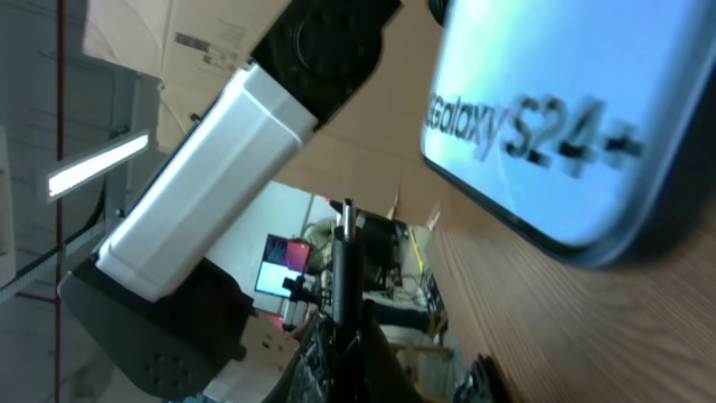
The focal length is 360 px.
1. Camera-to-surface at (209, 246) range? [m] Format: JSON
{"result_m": 0.25}
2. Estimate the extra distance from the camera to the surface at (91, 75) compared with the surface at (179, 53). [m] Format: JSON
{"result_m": 2.15}
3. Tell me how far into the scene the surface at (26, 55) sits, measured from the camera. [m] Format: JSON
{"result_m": 2.62}
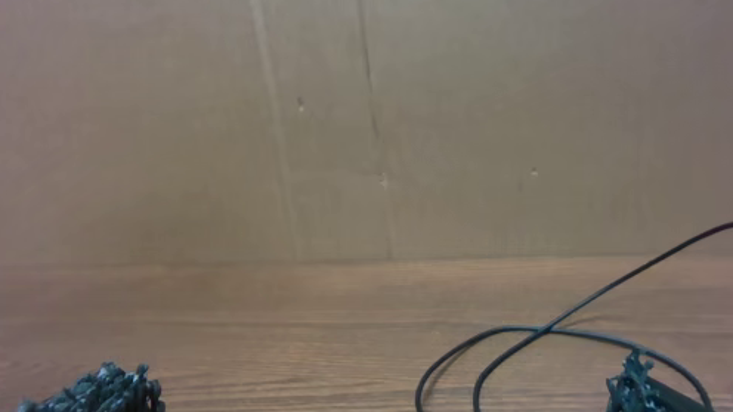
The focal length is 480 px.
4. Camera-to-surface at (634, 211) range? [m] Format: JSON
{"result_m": 0.57}
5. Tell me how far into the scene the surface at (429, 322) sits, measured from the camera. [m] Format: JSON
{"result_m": 0.51}
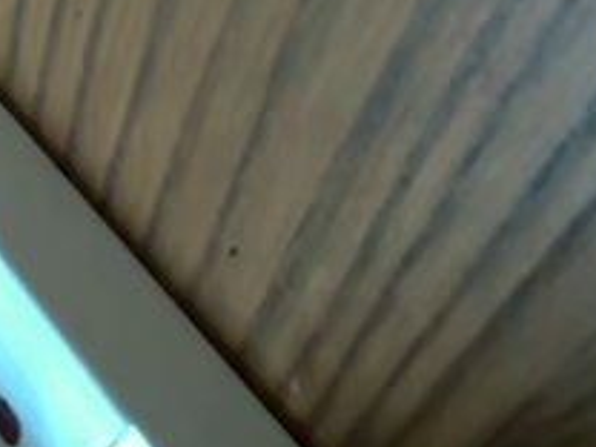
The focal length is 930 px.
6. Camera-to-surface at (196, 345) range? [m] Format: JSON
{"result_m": 0.12}
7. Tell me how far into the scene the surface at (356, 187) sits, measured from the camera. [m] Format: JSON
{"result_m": 0.10}
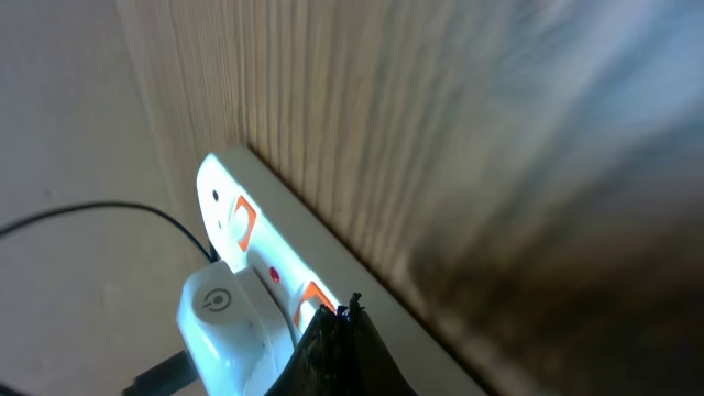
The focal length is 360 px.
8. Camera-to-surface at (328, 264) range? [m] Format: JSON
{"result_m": 0.13}
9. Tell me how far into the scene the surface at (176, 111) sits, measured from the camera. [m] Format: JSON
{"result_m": 0.28}
